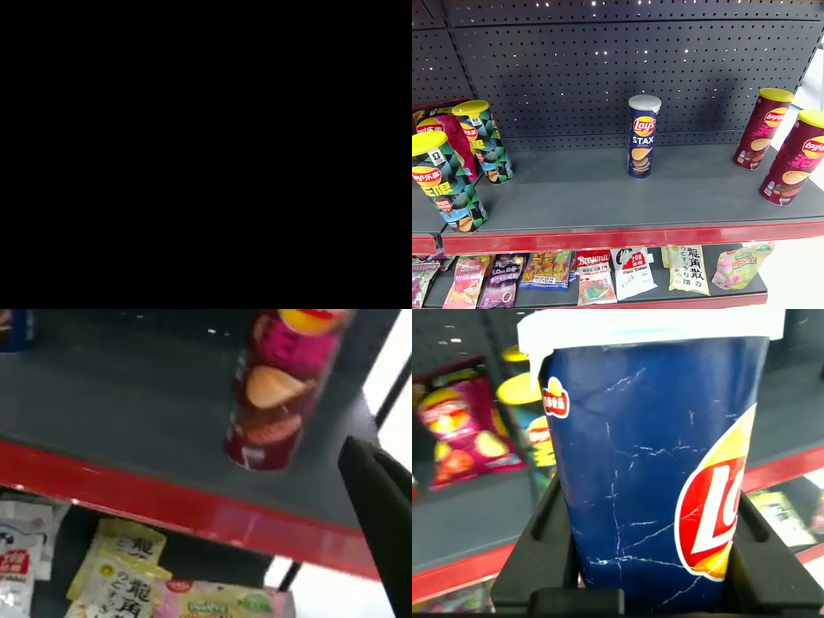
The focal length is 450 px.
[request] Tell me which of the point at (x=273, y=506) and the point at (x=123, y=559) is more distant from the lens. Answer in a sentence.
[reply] The point at (x=123, y=559) is the farther one.
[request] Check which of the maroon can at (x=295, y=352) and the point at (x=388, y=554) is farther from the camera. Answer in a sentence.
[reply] The maroon can at (x=295, y=352) is more distant.
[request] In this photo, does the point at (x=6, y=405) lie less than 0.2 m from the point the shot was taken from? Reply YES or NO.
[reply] NO
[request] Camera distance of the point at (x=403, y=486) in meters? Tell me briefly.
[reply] Estimated at 0.114 m.
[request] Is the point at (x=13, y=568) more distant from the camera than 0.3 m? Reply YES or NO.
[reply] YES
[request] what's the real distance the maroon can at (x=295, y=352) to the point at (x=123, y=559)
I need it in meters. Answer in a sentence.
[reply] That's roughly 0.541 m.
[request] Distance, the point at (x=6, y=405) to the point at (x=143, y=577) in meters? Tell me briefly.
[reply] Roughly 0.431 m.
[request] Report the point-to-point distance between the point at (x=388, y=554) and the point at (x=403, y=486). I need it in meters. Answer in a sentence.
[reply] The distance is about 0.016 m.
